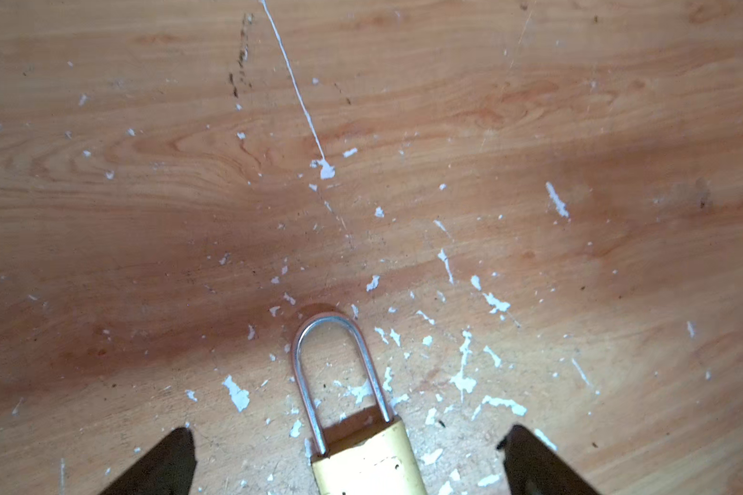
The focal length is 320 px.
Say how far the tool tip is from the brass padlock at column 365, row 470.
10.1 cm
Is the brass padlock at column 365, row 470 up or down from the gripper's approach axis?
down
